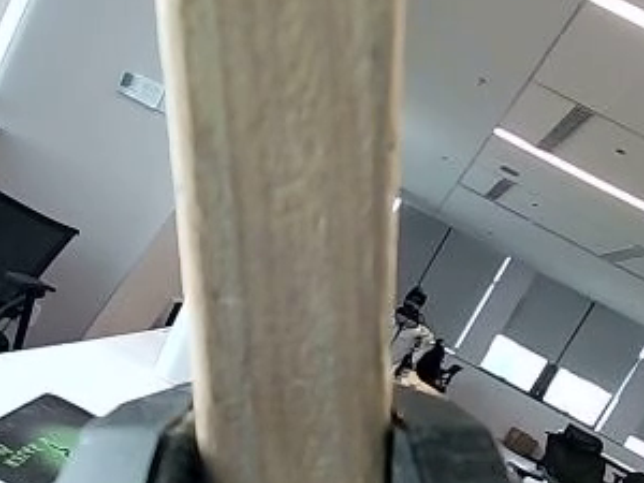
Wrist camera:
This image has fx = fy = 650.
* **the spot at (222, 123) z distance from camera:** 7.0 centimeters
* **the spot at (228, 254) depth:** 7.2 centimeters
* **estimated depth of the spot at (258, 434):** 7.4 centimeters
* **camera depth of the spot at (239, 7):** 6.9 centimeters
